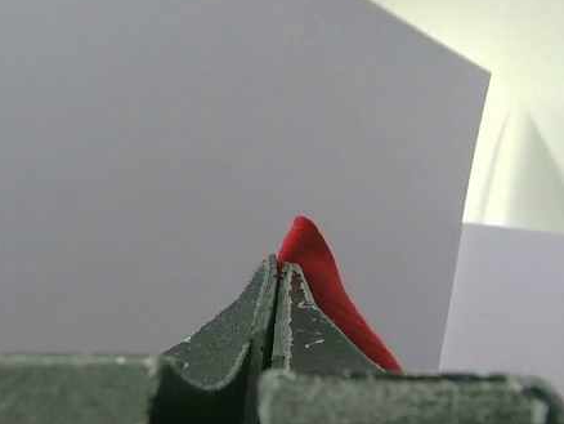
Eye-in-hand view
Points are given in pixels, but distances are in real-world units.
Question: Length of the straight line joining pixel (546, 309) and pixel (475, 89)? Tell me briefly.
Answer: Close to 38.6 cm.

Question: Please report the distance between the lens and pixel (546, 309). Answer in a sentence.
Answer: It's about 79.5 cm away.

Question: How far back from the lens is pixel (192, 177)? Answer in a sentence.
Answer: That's 58.9 cm.

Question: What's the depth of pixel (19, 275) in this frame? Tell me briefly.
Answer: Close to 49.5 cm.

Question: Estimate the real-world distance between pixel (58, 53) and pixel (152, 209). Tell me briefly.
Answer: Roughly 18.4 cm in a straight line.

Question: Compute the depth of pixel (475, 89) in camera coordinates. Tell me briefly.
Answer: Approximately 85.5 cm.

